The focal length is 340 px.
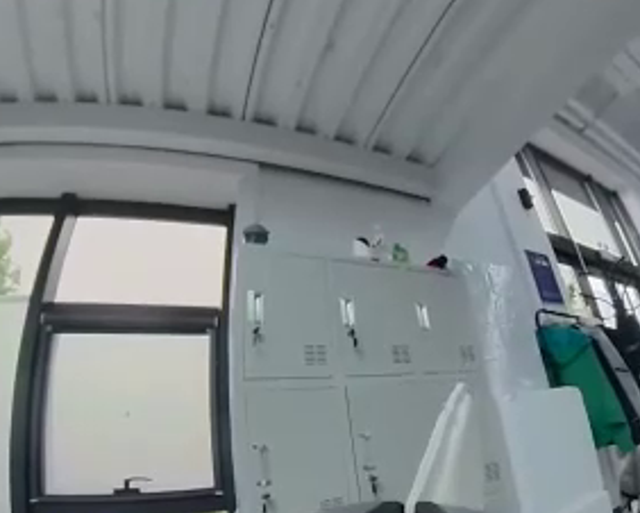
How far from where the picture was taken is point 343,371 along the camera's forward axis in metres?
1.024

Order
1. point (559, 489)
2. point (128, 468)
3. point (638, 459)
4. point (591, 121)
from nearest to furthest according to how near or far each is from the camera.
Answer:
point (559, 489) → point (128, 468) → point (638, 459) → point (591, 121)

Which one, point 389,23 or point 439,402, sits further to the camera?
point 389,23

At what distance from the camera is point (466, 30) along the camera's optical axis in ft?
5.226

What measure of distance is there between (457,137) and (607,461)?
8.346 ft

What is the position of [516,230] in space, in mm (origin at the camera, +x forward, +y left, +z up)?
(2508, -1558, 267)

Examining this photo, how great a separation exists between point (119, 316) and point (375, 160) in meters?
1.701

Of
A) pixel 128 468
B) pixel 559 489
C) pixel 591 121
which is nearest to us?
pixel 559 489

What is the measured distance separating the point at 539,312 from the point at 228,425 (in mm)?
1880

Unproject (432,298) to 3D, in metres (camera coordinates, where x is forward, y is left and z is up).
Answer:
(1.282, -0.434, -0.156)

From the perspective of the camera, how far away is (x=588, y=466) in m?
0.964

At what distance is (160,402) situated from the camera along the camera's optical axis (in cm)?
148.6

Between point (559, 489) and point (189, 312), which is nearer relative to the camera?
point (559, 489)

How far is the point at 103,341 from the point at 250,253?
38.83 inches

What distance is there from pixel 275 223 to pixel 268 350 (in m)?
0.978

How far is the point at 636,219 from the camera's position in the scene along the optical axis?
4.489 meters

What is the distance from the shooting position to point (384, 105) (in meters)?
2.008

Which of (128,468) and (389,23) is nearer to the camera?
(128,468)

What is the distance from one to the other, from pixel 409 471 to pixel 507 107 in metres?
1.942

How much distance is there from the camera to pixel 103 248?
6.107 ft

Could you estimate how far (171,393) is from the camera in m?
1.523

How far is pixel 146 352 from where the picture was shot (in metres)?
1.596

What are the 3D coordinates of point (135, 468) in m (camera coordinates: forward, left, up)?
(1.298, 0.860, -0.865)
